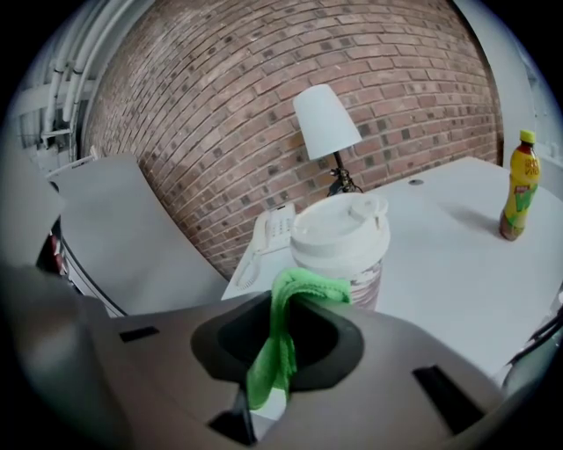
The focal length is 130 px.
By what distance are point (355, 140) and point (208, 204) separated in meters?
0.658

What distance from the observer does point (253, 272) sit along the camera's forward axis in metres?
0.398

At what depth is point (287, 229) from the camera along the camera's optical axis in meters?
0.467

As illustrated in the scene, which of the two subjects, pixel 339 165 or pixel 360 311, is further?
pixel 339 165

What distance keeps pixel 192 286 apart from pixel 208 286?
0.355 feet

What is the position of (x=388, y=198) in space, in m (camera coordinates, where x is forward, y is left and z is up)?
(0.382, -0.361, 0.091)

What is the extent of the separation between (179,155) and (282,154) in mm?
494

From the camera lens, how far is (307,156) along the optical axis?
460 millimetres

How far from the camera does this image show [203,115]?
0.398 metres

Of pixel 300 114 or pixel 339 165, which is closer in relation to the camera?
pixel 300 114

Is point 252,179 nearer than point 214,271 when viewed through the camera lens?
Yes

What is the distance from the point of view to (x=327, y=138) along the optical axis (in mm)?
280

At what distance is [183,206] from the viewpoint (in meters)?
0.639

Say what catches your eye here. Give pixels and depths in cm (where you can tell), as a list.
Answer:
- white lid [342, 231]: 8.8 cm
- cloth [280, 338]: 9.4 cm
- bottle [518, 186]

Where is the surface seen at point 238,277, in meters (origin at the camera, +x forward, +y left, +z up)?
(0.420, 0.150, -0.178)

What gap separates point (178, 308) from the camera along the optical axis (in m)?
0.471

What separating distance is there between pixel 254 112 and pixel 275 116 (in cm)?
7.9

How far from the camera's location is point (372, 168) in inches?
17.51
